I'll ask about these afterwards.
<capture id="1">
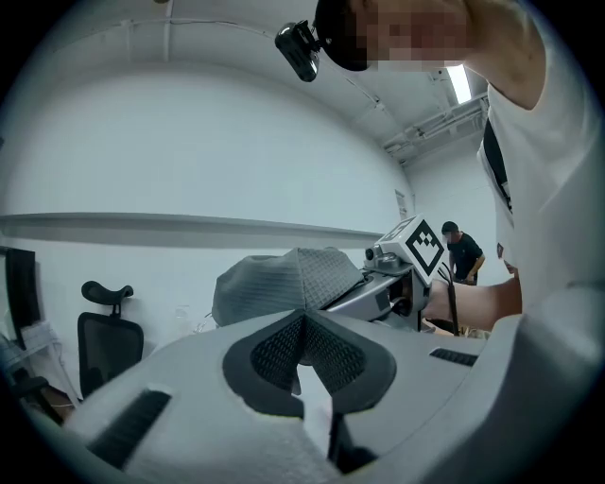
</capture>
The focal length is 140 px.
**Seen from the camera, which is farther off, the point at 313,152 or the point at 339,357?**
the point at 313,152

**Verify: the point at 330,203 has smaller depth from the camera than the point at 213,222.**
no

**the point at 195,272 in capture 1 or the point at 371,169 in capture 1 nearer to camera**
the point at 195,272 in capture 1

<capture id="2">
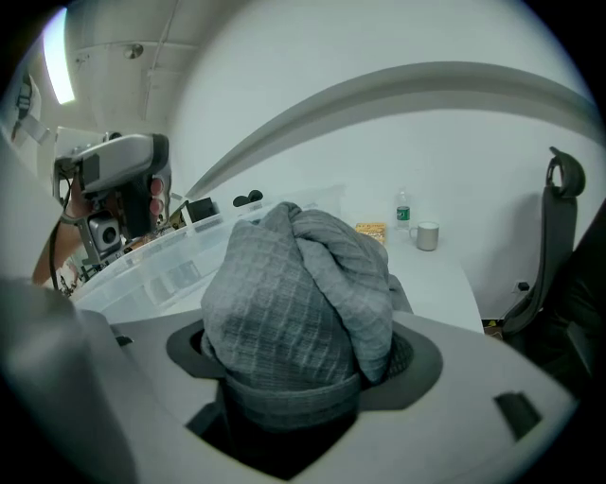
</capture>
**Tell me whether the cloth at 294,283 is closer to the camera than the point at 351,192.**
yes

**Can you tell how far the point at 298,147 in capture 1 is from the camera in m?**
1.050 m

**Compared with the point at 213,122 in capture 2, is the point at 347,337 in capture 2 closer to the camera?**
yes

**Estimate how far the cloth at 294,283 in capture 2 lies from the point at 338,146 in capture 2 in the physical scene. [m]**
0.840 m

